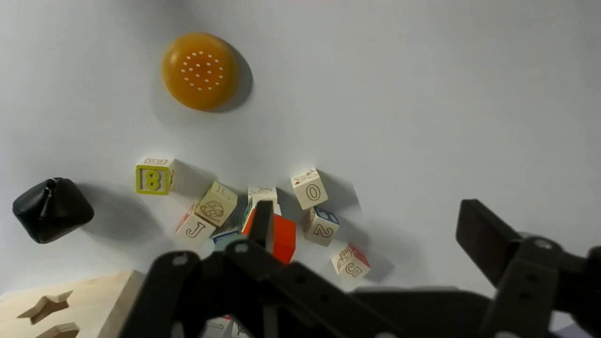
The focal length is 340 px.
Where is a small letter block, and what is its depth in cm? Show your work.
Pixel: (351, 265)
Edges: (340, 252), (361, 278)
Span in the image = sqrt((361 - 340)**2 + (278 - 252)**2) = 33 px
True span ~ 3.9 cm
Depth = focal length * true span / span in the image = 340 * 3.9 / 33 = 40.2 cm
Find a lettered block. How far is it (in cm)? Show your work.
Pixel: (310, 190)
Edges: (302, 174), (316, 204)
Span in the image = sqrt((316 - 302)**2 + (204 - 174)**2) = 33 px
True span ~ 3.6 cm
Depth = focal length * true span / span in the image = 340 * 3.6 / 33 = 37.1 cm
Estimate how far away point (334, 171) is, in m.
0.396
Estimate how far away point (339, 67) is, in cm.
35.8
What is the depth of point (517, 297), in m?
0.084
